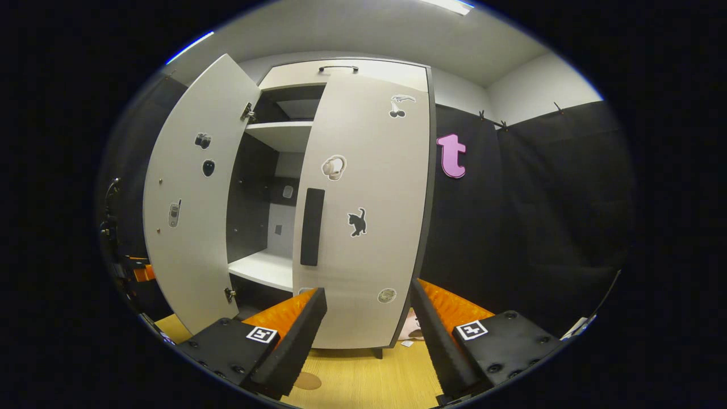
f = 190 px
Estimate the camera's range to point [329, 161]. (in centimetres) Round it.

About 34 cm.

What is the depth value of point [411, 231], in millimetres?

Estimated at 364 mm.

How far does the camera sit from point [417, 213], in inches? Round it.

Roughly 14 in from the viewpoint.

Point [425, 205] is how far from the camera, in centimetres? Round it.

About 37 cm.

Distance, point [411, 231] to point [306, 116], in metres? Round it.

Somewhere around 0.66 m.

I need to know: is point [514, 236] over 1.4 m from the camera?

Nope

